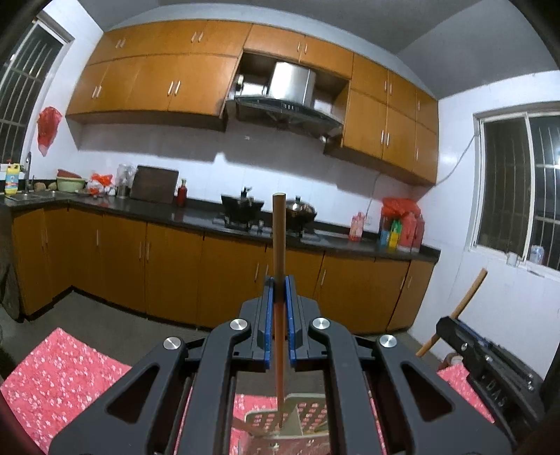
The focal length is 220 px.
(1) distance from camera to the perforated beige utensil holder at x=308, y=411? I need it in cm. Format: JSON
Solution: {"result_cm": 20.6}
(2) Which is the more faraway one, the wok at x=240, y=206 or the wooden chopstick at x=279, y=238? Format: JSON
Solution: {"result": "wok"}
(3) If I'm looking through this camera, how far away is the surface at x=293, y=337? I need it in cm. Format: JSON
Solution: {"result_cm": 7.3}
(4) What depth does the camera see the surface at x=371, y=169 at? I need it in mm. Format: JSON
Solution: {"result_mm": 1943}
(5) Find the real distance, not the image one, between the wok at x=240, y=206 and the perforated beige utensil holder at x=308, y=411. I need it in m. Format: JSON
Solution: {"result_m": 1.300}
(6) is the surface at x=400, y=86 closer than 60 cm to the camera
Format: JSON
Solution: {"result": false}
